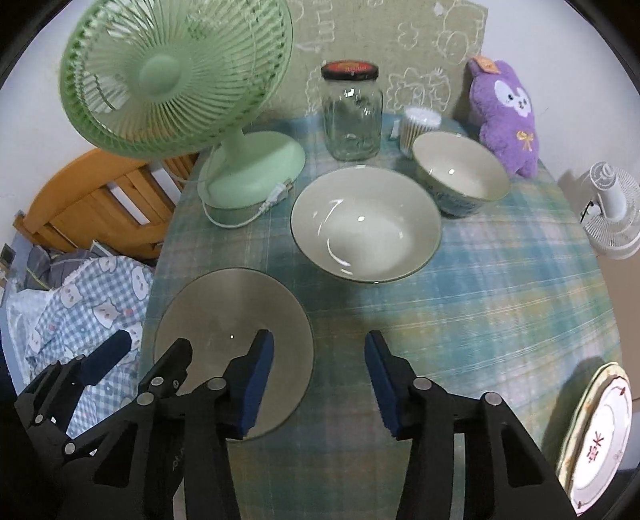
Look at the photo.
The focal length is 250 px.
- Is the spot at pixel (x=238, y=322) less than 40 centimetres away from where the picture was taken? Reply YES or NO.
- YES
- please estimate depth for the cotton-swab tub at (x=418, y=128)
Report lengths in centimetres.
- Roughly 27.4 centimetres
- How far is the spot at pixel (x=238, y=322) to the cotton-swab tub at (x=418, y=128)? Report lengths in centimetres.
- Roughly 32.3 centimetres
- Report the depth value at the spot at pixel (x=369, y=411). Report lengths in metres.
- Roughly 0.188 metres
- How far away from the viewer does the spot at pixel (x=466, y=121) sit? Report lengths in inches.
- Roughly 14.3 inches
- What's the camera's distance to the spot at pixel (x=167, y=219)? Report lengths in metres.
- Roughly 0.557 metres
